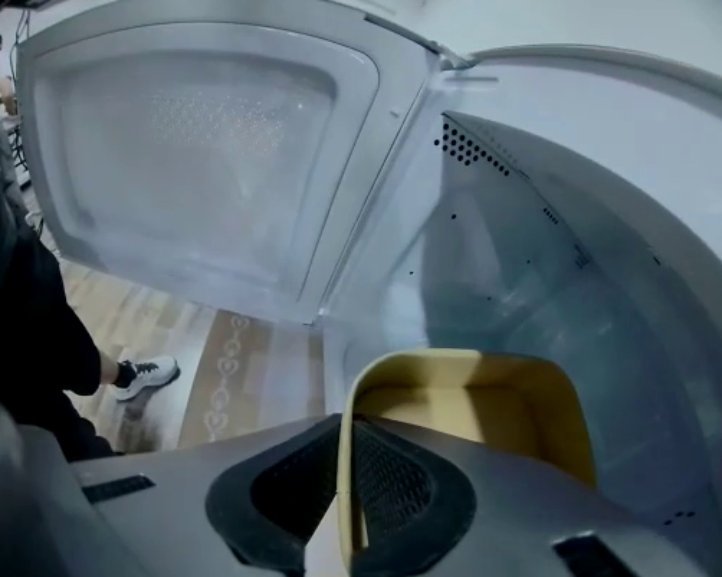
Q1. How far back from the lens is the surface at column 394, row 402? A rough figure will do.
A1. The surface at column 394, row 402 is at a depth of 137 mm.

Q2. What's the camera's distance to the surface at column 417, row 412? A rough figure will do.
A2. The surface at column 417, row 412 lies at roughly 136 mm from the camera.

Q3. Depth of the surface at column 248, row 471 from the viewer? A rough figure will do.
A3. The camera's distance to the surface at column 248, row 471 comes out to 51 mm.

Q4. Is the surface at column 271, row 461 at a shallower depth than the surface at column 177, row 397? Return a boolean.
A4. True

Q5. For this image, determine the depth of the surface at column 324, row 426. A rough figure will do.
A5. The estimated depth of the surface at column 324, row 426 from the camera is 90 mm.

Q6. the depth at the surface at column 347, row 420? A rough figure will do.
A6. The surface at column 347, row 420 appears at a camera distance of 96 mm.

